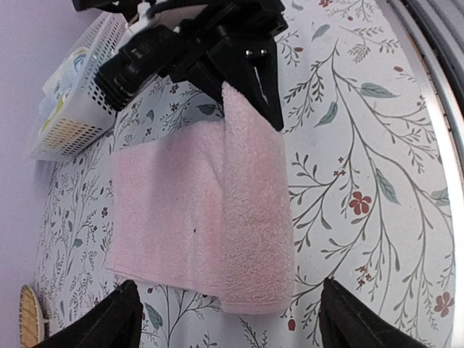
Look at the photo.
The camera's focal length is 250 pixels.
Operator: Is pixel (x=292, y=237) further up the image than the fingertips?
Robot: yes
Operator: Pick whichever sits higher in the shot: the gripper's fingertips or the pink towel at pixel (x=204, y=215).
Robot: the pink towel at pixel (x=204, y=215)
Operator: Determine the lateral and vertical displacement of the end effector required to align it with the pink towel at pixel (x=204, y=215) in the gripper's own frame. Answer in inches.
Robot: 0.9 inches to the left, 1.2 inches down
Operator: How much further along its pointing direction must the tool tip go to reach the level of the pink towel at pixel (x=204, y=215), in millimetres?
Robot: around 100 millimetres
